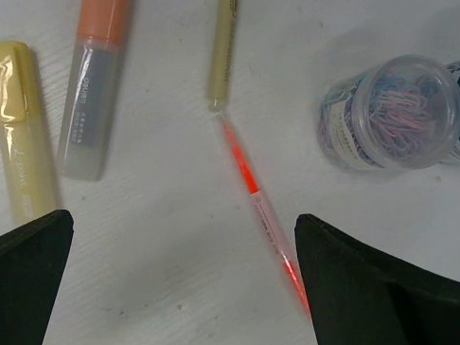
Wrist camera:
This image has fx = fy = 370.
How far must you still advance to be level with the yellow highlighter at (10, 66), in meters? Leave out the unit. 0.085
does the gripper's pointing line pass within 0.044 m of the thin orange pen at (267, 216)
Write 1 for yes and 0 for no. 0
How far forward is the thin orange pen at (267, 216), measured from the fingertips along where the gripper points, in meters? Leave out the unit. 0.047
